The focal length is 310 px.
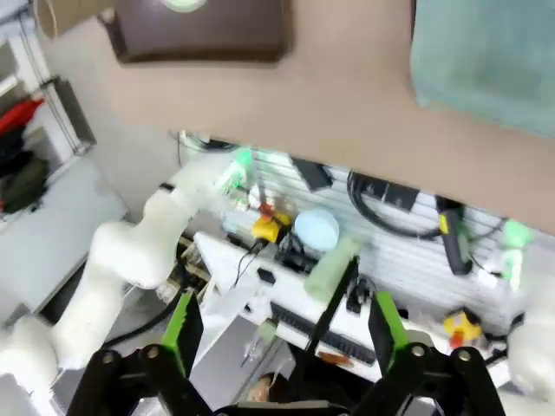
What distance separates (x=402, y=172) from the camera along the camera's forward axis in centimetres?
39.0

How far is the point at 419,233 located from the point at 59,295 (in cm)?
469.5

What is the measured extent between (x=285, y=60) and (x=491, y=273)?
1.826 feet

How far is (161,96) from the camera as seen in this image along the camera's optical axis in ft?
1.83

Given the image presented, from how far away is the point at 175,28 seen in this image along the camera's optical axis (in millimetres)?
414

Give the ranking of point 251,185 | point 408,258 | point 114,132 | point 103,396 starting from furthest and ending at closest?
point 114,132 → point 251,185 → point 408,258 → point 103,396

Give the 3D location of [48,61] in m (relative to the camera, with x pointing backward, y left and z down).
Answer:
(-2.555, 2.590, -1.707)

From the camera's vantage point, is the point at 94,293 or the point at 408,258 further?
the point at 408,258

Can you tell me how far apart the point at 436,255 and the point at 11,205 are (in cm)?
400.3

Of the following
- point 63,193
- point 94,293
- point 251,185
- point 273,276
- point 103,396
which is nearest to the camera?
point 103,396

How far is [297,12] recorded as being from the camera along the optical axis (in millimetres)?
313

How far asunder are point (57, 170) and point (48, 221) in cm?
65.9

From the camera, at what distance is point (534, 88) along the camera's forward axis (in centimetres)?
20.7

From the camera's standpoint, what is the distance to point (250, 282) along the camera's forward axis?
3.653 ft

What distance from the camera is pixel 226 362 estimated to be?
94.00 inches

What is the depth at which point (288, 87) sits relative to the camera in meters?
0.40

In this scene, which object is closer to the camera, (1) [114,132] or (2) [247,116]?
(2) [247,116]

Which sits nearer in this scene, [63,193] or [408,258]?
[408,258]

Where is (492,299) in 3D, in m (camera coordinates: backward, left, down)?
(-0.625, -0.523, 0.212)

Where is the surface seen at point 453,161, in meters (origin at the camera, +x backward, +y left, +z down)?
(-0.334, -0.210, -0.061)

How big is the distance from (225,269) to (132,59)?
0.85 meters

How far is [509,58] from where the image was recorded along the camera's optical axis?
0.21 meters

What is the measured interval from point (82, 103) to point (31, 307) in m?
2.65
